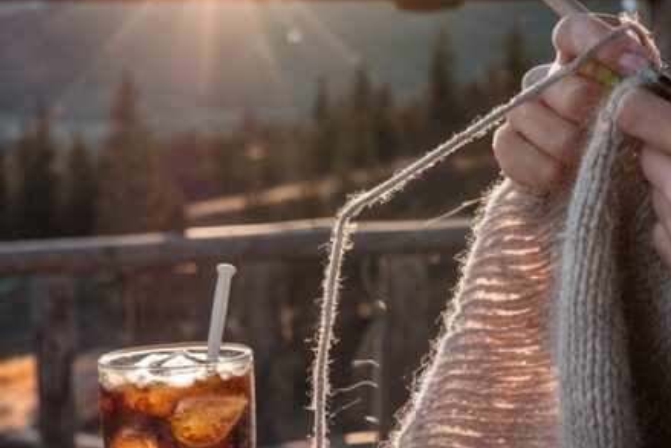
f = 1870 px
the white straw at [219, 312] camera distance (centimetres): 91.4
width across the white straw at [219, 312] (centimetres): 0.7
